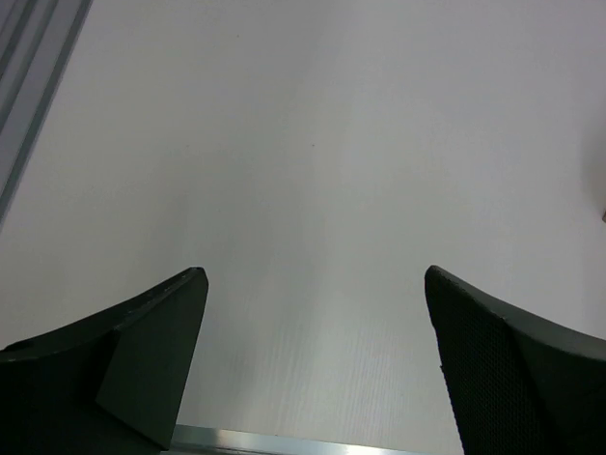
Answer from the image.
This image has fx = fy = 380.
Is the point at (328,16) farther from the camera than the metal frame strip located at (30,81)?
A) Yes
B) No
A) Yes
